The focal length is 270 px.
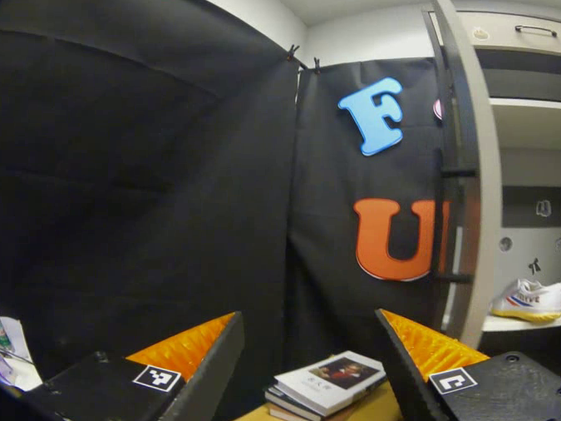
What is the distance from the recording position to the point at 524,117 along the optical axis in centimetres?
31.0

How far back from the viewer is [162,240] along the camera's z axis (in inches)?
24.64

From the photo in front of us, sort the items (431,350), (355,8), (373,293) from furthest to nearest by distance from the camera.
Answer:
(355,8), (373,293), (431,350)

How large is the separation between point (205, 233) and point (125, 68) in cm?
54.0

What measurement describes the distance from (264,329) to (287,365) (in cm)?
28.3

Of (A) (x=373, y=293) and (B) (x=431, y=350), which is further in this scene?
(A) (x=373, y=293)

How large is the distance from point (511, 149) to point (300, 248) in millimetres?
759

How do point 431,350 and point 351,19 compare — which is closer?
point 431,350

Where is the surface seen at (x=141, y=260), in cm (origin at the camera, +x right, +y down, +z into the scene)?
(-34.5, 13.8, 58.3)

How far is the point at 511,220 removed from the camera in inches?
17.39

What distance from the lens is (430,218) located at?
737mm

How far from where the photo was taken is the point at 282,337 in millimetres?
919

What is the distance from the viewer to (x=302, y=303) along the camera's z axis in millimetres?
921

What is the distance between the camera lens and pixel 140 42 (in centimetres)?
47.5

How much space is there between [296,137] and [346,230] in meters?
0.449

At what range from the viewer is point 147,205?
595 millimetres

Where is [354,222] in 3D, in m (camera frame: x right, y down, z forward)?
(0.250, 0.048, 0.876)

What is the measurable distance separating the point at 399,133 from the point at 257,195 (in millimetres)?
559

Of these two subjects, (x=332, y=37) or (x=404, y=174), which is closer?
(x=404, y=174)

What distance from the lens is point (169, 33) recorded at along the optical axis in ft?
1.741

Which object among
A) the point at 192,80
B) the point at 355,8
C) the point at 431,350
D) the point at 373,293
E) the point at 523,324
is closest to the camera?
the point at 431,350

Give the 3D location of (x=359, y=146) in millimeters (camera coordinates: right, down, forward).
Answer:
(287, -271, 922)

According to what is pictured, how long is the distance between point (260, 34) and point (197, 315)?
1.112 meters
